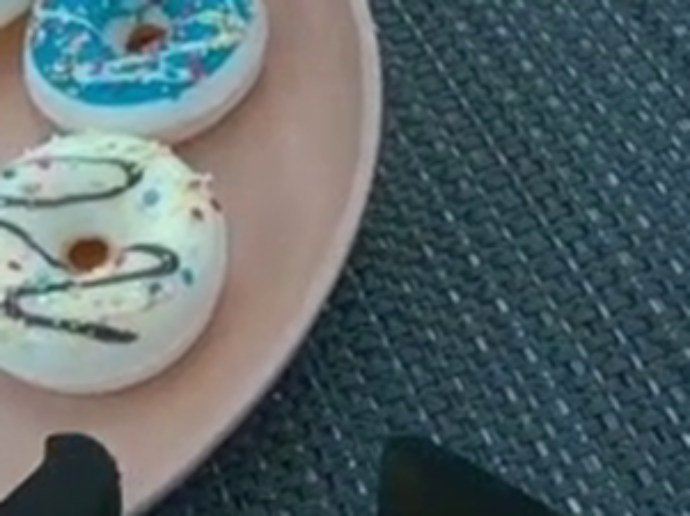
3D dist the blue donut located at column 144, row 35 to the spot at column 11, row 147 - 36 millimeters
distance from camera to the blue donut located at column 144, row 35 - 216 millimeters
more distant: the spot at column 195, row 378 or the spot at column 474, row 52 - The spot at column 474, row 52
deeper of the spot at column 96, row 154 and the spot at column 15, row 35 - The spot at column 15, row 35
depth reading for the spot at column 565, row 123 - 222 millimeters
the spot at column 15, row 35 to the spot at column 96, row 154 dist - 57 millimeters
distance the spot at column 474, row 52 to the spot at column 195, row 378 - 94 millimeters
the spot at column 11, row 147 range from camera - 221 millimeters
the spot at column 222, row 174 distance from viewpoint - 211 millimeters
